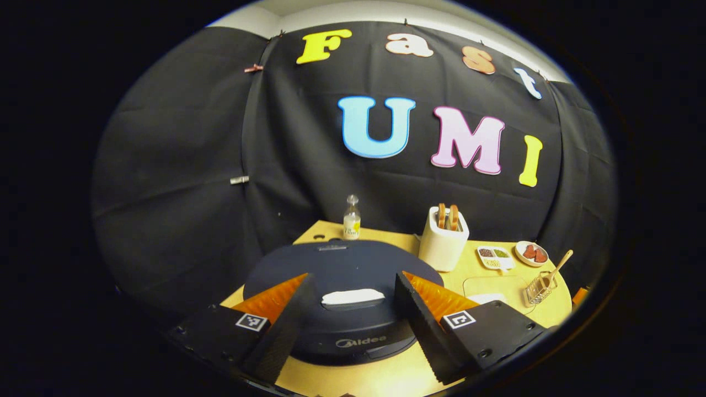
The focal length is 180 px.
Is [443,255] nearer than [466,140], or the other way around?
[443,255]

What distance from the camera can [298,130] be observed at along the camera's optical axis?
0.717 meters

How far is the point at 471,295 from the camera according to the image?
0.338 meters

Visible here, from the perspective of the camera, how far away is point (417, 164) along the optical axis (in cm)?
67.4

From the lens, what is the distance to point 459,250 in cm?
42.3

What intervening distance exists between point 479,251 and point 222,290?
1190 millimetres

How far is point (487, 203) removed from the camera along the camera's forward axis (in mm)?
648

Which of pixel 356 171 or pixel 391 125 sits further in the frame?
pixel 356 171

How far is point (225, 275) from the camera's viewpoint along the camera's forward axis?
0.638 meters

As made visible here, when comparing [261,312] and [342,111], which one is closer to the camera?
[261,312]

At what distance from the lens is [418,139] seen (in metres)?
0.639

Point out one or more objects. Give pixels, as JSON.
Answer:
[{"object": "holder", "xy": [540, 286]}, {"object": "dark rice cooker", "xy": [336, 264]}]

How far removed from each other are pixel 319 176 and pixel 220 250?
636 millimetres

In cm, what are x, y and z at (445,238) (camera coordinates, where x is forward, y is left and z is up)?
(42.6, -25.2, -11.4)

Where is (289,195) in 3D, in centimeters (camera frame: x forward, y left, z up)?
(82.3, 31.6, 3.5)

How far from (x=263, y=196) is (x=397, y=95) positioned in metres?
0.833

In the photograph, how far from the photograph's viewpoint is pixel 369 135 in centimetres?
67.4

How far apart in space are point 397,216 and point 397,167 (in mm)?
248
